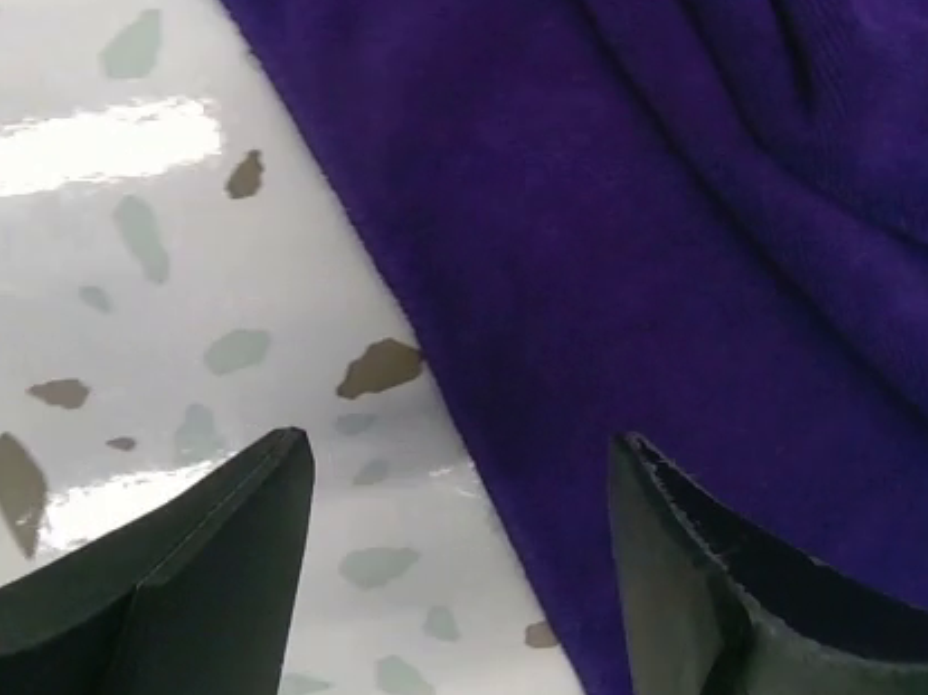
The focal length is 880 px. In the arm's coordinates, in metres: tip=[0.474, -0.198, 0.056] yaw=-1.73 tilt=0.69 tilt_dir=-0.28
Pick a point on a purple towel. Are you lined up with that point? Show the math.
Purple towel: at (750, 101)
Going straight down, the gripper lands at: (444, 391)
Gap right in the picture ≈ 0.058 m
Gap up in the picture ≈ 0.061 m
Picture right, in the arm's axes = (cos(yaw), sin(yaw)) = (cos(-1.73), sin(-1.73)) = (-0.159, -0.987)
Picture up, in the arm's axes = (-sin(yaw), cos(yaw)) = (0.987, -0.159)
Move = gap right × picture right + gap up × picture up = 0.058 × (-0.159, -0.987) + 0.061 × (0.987, -0.159) = (0.051, -0.067) m
New position = tip + move = (0.474, -0.198) + (0.051, -0.067) = (0.525, -0.265) m
Distance to move = √(0.051² + (-0.067)²) = 0.084 m
Lined up (within 0.02 m)? 0.084 ≥ 0.02, so no
